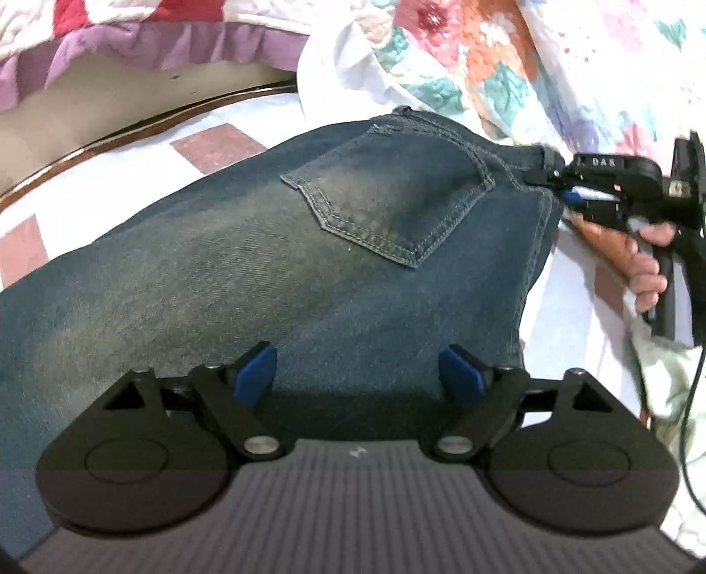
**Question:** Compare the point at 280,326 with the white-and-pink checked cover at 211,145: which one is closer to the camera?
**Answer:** The point at 280,326.

